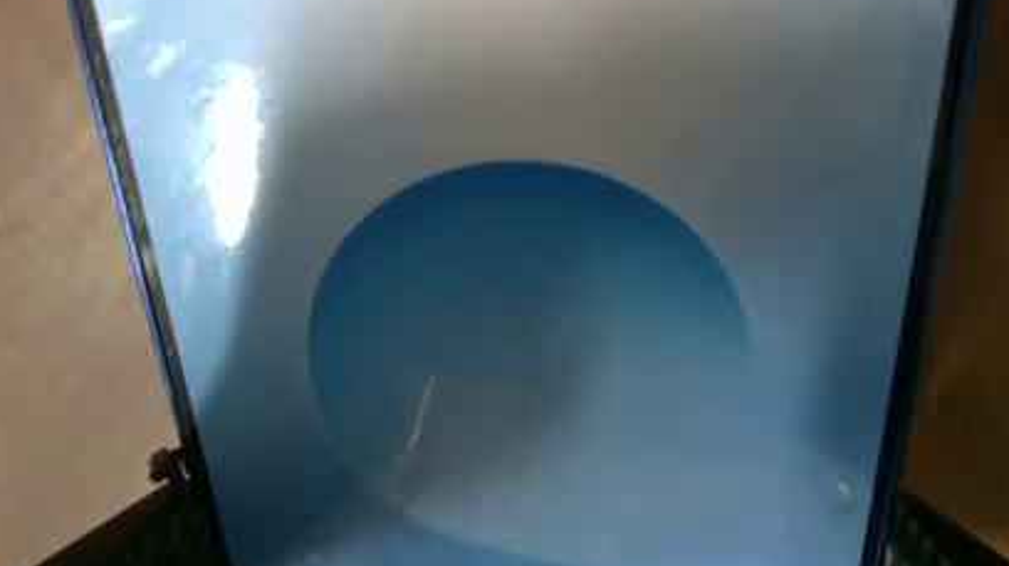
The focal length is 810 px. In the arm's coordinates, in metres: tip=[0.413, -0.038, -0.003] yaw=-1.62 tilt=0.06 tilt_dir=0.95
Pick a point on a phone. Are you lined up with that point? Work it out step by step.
Phone: at (527, 63)
Spot straight below the gripper: (539, 533)
Error right in the image ≈ -0.001 m
Error up in the image ≈ 0.057 m
Image right, in the arm's axes = (cos(yaw), sin(yaw)) = (cos(-1.62), sin(-1.62)) = (-0.049, -0.999)
Image up, in the arm's axes = (-sin(yaw), cos(yaw)) = (0.999, -0.049)
Move = error right × image right + error up × image up = -0.001 × (-0.049, -0.999) + 0.057 × (0.999, -0.049) = (0.057, -0.002) m
Goal = tip + move = (0.413, -0.038) + (0.057, -0.002) = (0.470, -0.040) m
Length of the move = √(0.057² + (-0.002)²) = 0.057 m
Lined up (within 0.02 m)? 0.057 ≥ 0.02, so no
